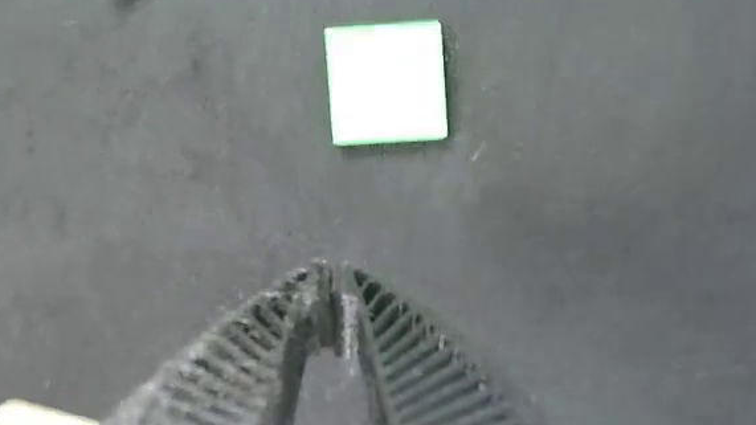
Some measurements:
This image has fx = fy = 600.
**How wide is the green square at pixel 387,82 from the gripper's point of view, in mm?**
roughly 39 millimeters

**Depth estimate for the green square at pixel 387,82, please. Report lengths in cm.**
roughly 19.7 centimeters

